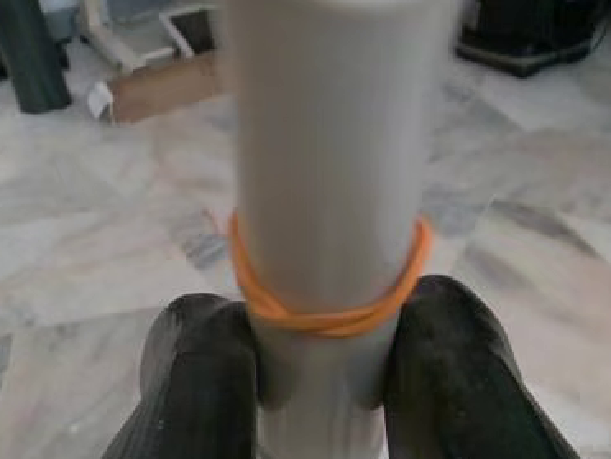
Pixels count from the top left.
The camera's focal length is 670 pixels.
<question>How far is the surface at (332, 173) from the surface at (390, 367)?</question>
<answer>About 3.5 cm, straight-line.</answer>
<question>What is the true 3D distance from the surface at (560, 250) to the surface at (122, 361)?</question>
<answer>Close to 78.7 cm.</answer>
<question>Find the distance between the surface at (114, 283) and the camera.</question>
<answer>About 117.3 cm from the camera.</answer>
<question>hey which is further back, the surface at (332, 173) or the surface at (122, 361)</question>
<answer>That would be the surface at (122, 361).</answer>
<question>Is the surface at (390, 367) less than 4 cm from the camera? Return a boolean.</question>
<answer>False</answer>
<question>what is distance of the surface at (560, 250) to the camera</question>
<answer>Its depth is about 122.6 cm.</answer>
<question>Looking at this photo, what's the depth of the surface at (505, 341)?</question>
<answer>8.1 cm.</answer>
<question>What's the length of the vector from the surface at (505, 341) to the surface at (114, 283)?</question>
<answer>Best guess: 115.4 cm.</answer>
